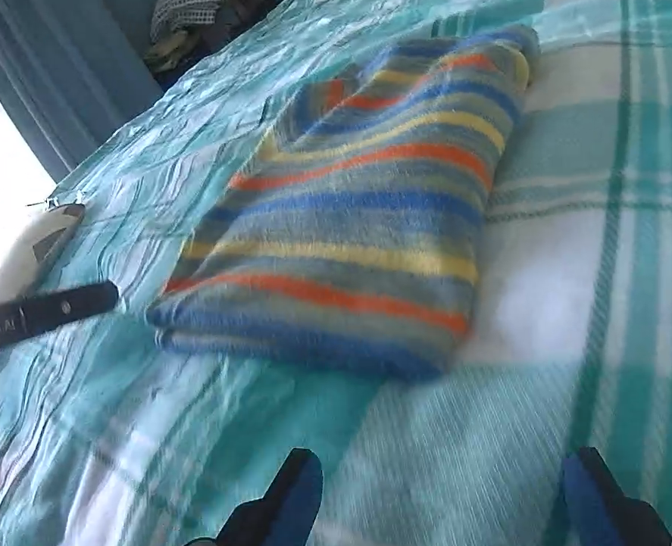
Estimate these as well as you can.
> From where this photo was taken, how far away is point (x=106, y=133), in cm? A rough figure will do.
Depth: 171 cm.
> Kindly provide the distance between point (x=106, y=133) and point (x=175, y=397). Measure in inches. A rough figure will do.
Roughly 73 in in a straight line.
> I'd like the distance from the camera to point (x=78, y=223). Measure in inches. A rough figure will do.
Point (x=78, y=223) sits about 24 in away.
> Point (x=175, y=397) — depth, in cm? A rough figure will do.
22 cm from the camera.
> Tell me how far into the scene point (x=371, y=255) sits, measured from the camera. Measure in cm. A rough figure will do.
About 21 cm from the camera.
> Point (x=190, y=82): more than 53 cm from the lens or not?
yep
